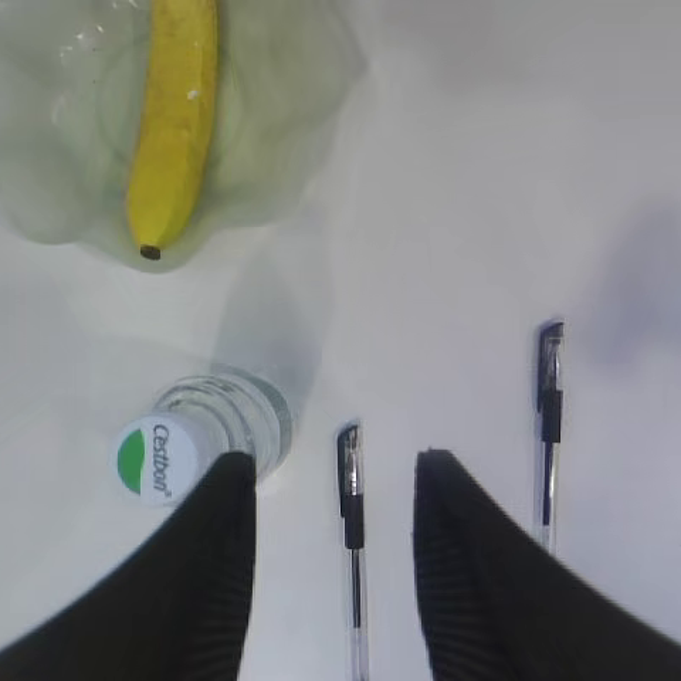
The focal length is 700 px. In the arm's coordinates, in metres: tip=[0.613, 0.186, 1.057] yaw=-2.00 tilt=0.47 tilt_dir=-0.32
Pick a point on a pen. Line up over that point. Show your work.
Pen: pixel (348, 440)
Where the gripper would land: (354, 420)
Offset right in the picture ~ -0.003 m
Offset up in the picture ~ -0.010 m
Picture right, in the arm's axes = (cos(yaw), sin(yaw)) = (cos(-2.00), sin(-2.00)) = (-0.416, -0.909)
Picture up, in the arm's axes = (-sin(yaw), cos(yaw)) = (0.909, -0.416)
Move = offset right * picture right + offset up * picture up = -0.003 * (-0.416, -0.909) + (-0.010) * (0.909, -0.416) = (-0.008, 0.007) m
Target = tip + move = (0.613, 0.186) + (-0.008, 0.007) = (0.605, 0.193) m
Length of the move = sqrt((-0.008)**2 + 0.007**2) = 0.011 m
Lined up to begin with (within 0.02 m)? 0.011 < 0.02, so yes
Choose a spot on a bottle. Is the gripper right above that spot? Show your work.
Bottle: pixel (210, 417)
Where the gripper would land: (354, 420)
Offset right in the picture ~ -0.052 m
Offset up in the picture ~ 0.008 m
Picture right, in the arm's axes = (cos(yaw), sin(yaw)) = (cos(-2.00), sin(-2.00)) = (-0.416, -0.909)
Picture up, in the arm's axes = (-sin(yaw), cos(yaw)) = (0.909, -0.416)
Move = offset right * picture right + offset up * picture up = -0.052 * (-0.416, -0.909) + 0.008 * (0.909, -0.416) = (0.029, 0.044) m
Target = tip + move = (0.613, 0.186) + (0.029, 0.044) = (0.642, 0.230) m
Length of the move = sqrt(0.029**2 + 0.044**2) = 0.053 m
Lined up (within 0.02 m)? 0.053 >= 0.02, so no
